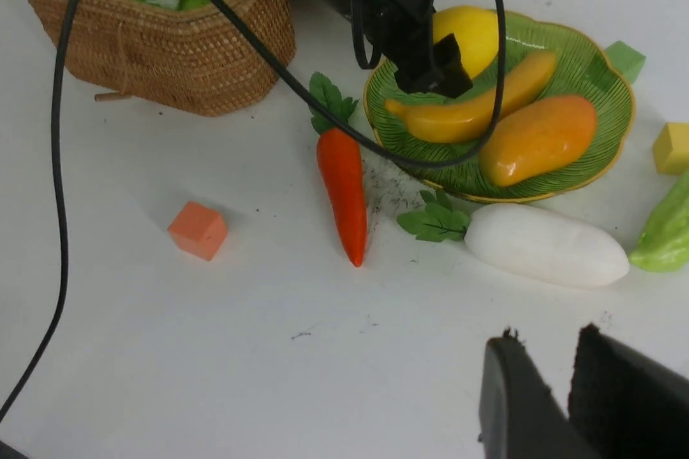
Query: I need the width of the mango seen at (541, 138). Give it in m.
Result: Approximately 0.061 m
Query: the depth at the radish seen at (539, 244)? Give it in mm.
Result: Approximately 467 mm
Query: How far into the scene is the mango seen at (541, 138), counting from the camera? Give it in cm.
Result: Approximately 50.8 cm
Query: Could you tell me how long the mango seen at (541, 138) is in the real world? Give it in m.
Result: Approximately 0.111 m
